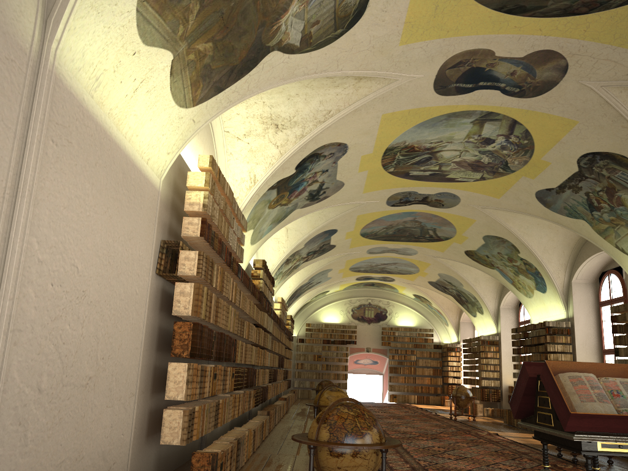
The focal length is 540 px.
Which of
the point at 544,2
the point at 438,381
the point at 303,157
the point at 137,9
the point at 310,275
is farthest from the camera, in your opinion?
the point at 438,381

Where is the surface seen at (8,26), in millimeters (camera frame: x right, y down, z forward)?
(-2228, -1601, 3963)

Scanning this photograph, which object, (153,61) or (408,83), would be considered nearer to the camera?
(153,61)

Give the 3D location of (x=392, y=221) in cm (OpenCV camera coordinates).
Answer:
(300, -95, 2087)

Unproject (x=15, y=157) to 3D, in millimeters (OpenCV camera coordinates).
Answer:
(-2249, -670, 4090)

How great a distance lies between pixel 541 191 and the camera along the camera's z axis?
1531cm

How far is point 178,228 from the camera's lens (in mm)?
8813

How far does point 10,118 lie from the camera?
13.2 feet

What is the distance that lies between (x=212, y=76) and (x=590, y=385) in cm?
594

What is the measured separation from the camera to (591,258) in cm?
1821

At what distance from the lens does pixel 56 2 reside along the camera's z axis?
4435 mm

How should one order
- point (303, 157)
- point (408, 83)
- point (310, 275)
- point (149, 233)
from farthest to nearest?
point (310, 275), point (303, 157), point (408, 83), point (149, 233)

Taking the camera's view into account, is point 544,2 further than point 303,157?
No

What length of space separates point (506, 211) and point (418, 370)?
1974cm

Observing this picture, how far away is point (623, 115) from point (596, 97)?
2.45 ft

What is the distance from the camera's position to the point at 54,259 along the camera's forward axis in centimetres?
460

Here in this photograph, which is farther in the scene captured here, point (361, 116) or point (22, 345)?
point (361, 116)

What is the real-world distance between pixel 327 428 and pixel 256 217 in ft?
26.2

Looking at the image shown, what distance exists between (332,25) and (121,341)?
17.5 ft

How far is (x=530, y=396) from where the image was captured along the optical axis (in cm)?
699

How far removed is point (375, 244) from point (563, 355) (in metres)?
9.05

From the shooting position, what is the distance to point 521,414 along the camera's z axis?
23.6 feet

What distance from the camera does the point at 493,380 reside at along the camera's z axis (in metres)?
27.3
